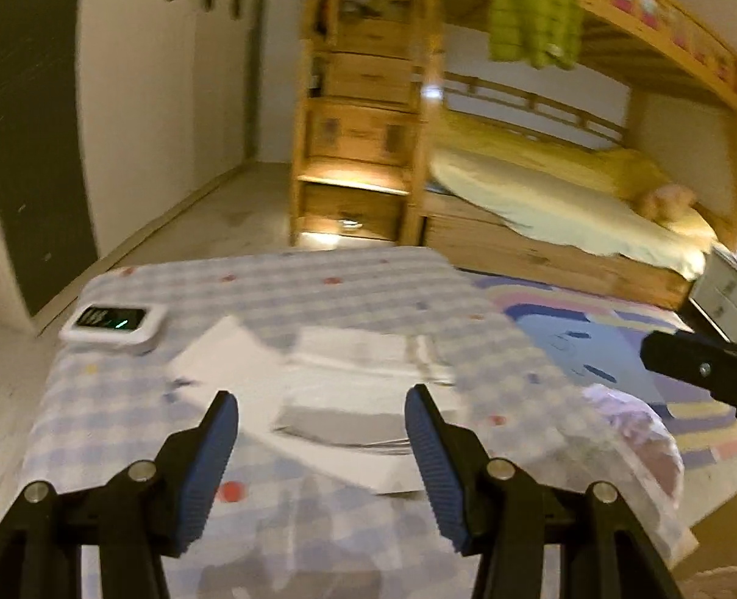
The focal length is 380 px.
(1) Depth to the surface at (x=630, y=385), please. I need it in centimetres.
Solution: Somewhere near 97.6 centimetres.
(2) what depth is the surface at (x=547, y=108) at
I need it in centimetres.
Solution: I'd say 230.8 centimetres.
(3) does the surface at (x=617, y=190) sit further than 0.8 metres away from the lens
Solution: Yes.
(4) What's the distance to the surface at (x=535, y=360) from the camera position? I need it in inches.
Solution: I'd estimate 13.1 inches.
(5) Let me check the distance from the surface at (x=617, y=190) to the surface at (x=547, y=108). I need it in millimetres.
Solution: Just about 789 millimetres.
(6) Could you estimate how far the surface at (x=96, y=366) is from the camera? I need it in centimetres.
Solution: It's roughly 23.9 centimetres from the lens.
